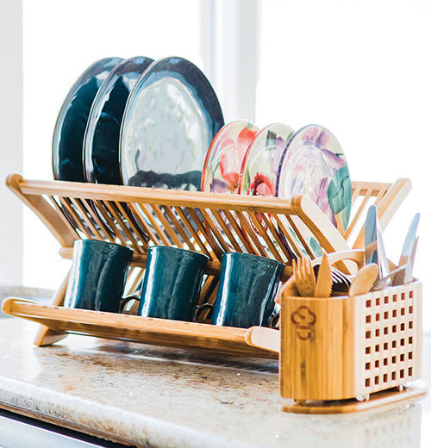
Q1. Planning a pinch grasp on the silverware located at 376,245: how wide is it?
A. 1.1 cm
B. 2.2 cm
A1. B

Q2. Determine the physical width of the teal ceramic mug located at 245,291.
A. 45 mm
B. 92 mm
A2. B

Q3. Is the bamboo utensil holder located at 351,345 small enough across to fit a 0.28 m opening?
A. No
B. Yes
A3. B

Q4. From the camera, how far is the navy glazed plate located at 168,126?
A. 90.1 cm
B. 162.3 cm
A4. B

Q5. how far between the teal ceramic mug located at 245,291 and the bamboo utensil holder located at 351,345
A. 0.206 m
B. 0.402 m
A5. A

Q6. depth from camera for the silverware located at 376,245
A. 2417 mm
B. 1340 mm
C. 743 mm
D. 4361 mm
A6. B

